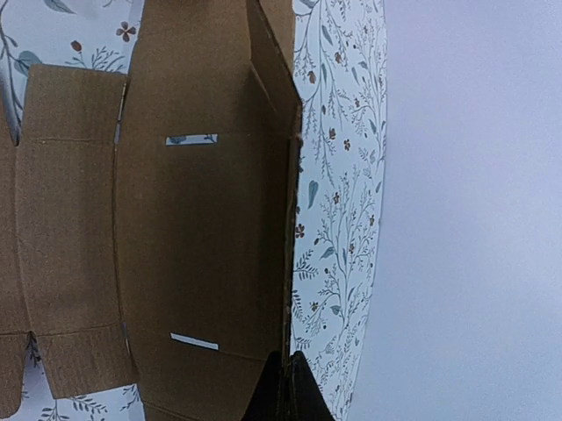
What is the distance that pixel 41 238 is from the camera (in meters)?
0.125

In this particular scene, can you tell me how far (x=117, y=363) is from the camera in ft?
0.545

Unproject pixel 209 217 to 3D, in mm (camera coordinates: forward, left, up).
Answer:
(158, 39, -4)

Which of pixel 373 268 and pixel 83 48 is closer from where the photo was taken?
pixel 83 48

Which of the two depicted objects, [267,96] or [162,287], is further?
[162,287]

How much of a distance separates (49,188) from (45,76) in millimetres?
62

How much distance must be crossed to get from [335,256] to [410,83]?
13.00 inches

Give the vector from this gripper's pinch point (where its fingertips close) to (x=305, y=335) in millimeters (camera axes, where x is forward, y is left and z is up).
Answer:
(258, -27, -106)

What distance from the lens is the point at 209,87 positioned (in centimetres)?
15.3

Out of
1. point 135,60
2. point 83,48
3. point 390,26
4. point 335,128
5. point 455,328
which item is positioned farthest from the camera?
point 390,26

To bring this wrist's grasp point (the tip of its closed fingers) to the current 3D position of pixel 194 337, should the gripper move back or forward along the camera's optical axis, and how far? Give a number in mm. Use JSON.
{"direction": "forward", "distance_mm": 72}

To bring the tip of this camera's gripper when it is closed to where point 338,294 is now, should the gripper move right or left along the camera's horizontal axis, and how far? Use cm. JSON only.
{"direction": "right", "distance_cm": 7.8}

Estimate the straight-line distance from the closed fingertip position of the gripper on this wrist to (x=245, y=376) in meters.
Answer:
0.082

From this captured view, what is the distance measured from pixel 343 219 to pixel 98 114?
1.044ft

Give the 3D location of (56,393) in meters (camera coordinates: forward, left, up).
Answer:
(0.127, 0.144, -0.118)

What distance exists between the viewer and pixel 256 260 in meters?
0.152

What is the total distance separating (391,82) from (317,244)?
33.6cm

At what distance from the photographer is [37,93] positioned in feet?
0.375

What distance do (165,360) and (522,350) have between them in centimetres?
50.2

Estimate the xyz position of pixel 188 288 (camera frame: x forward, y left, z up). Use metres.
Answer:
(0.164, 0.055, -0.047)

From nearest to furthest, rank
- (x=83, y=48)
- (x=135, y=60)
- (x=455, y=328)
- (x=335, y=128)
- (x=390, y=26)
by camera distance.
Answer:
1. (x=83, y=48)
2. (x=135, y=60)
3. (x=335, y=128)
4. (x=455, y=328)
5. (x=390, y=26)

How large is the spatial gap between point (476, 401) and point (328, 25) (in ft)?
2.078

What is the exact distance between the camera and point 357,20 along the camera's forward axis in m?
0.393

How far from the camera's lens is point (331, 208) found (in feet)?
1.200

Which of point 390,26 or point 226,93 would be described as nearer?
point 226,93

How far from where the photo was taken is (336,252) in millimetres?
388

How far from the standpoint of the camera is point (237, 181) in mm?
153
